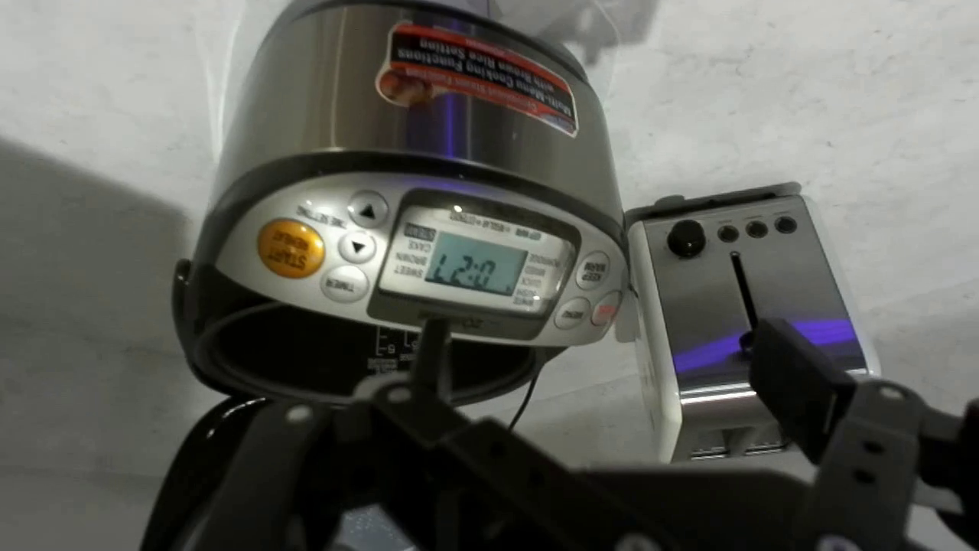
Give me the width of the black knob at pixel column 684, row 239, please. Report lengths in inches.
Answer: 1.2
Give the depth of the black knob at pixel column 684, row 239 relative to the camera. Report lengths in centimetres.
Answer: 44.6
